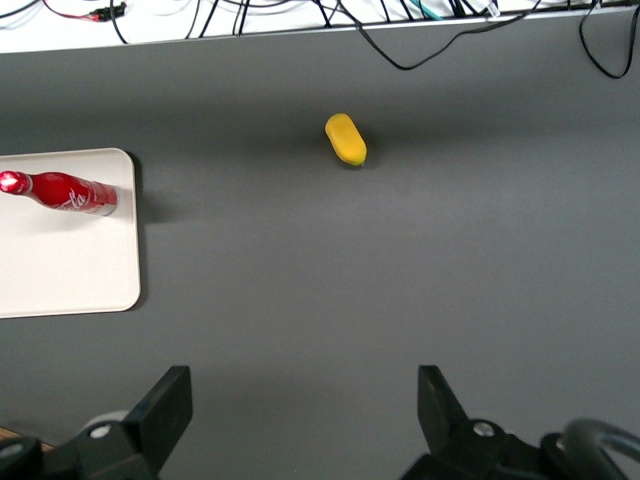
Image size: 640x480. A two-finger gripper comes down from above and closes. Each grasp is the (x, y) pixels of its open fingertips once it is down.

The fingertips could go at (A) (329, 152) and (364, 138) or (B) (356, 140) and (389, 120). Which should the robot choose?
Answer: A

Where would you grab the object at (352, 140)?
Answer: [[328, 153], [361, 133]]

